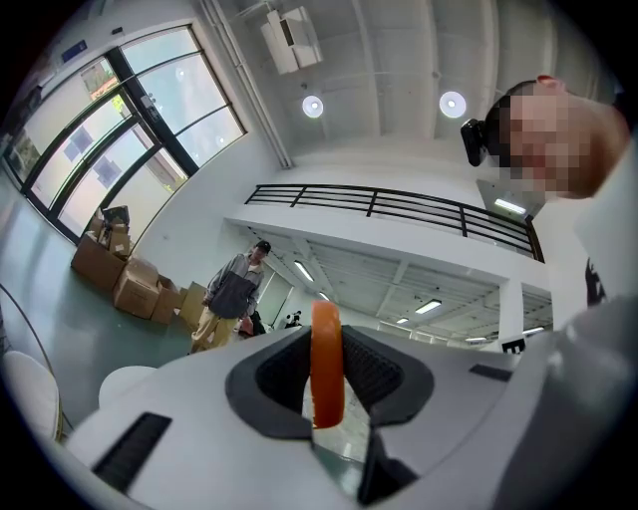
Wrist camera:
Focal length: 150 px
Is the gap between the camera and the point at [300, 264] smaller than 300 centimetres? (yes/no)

No.

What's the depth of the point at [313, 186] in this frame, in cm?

~305.0 centimetres.

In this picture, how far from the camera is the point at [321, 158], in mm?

~3674 millimetres.

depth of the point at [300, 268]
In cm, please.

~370.2 centimetres.

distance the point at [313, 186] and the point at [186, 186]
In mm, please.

~2637 millimetres.

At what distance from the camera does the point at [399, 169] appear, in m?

~2.943 metres.

